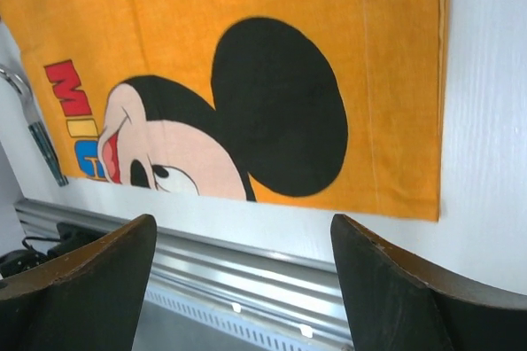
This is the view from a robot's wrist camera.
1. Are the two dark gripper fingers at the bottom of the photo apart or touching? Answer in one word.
Apart
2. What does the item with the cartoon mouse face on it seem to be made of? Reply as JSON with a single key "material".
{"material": "fabric"}
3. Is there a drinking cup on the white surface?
No, there's no cup in view.
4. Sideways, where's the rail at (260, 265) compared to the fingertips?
Right by 0.015 meters
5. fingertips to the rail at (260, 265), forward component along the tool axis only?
Approximately 0.095 meters
